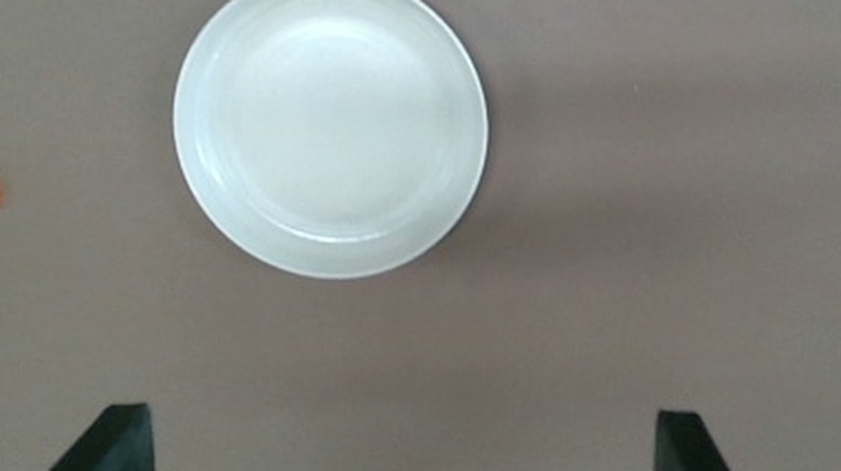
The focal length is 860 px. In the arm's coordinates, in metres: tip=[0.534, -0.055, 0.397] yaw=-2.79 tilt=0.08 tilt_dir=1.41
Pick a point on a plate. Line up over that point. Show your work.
Plate: pixel (326, 97)
Going straight down, the gripper lands at: (468, 102)
Gap right in the picture ≈ -0.092 m
Gap up in the picture ≈ 0.001 m
Picture right, in the arm's axes = (cos(yaw), sin(yaw)) = (cos(-2.79), sin(-2.79)) = (-0.939, -0.344)
Picture up, in the arm's axes = (-sin(yaw), cos(yaw)) = (0.344, -0.939)
Move = gap right × picture right + gap up × picture up = -0.092 × (-0.939, -0.344) + 0.001 × (0.344, -0.939) = (0.087, 0.031) m
New position = tip + move = (0.534, -0.055) + (0.087, 0.031) = (0.621, -0.024) m
Distance to move = √(0.087² + 0.031²) = 0.092 m
Lined up before the move (within 0.02 m)? 0.092 ≥ 0.02, so no
